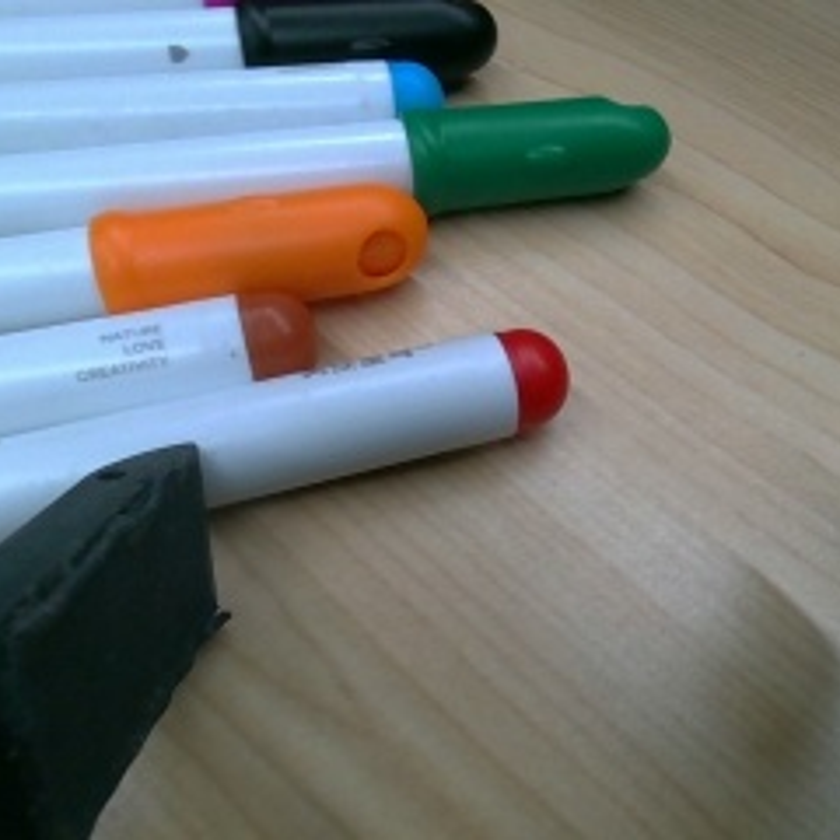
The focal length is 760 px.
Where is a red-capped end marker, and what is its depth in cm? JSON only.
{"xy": [537, 358], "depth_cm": 10.7}
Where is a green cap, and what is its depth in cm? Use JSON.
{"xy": [523, 152], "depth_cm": 12.8}
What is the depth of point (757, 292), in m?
0.135
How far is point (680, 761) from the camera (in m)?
0.096
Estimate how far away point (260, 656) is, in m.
0.096
